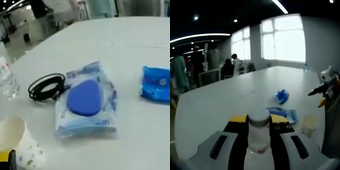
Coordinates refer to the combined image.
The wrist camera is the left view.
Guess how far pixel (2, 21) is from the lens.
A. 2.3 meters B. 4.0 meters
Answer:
B.
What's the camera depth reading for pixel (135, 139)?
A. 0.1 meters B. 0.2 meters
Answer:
B.
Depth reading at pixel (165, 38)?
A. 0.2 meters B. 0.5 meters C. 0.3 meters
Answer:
B.
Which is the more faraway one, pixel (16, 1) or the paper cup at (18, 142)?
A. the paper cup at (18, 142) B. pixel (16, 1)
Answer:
B.
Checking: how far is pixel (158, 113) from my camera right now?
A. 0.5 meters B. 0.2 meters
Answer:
B.
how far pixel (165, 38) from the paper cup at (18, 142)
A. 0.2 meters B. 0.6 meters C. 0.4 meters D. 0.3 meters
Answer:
B.
